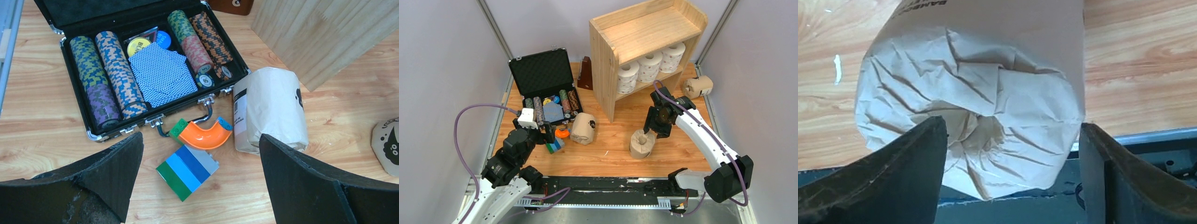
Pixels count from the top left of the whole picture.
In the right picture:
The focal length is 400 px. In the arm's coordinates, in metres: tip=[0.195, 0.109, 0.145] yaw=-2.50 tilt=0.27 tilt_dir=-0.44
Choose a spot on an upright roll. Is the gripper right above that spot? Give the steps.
Upright roll: at (980, 44)
Where the gripper would land: (1015, 108)
Gap right in the picture ≈ -0.014 m
Gap up in the picture ≈ 0.025 m
Picture right, in the arm's axes = (cos(yaw), sin(yaw)) = (cos(-2.50), sin(-2.50)) = (-0.801, -0.598)
Picture up, in the arm's axes = (-sin(yaw), cos(yaw)) = (0.598, -0.801)
Move = gap right * picture right + gap up * picture up = -0.014 * (-0.801, -0.598) + 0.025 * (0.598, -0.801) = (0.026, -0.012) m
New position = tip + move = (0.195, 0.109) + (0.026, -0.012) = (0.221, 0.097) m
Length of the move = sqrt(0.026^2 + (-0.012)^2) = 0.029 m
Lined up (within 0.02 m)? 0.029 >= 0.02, so no
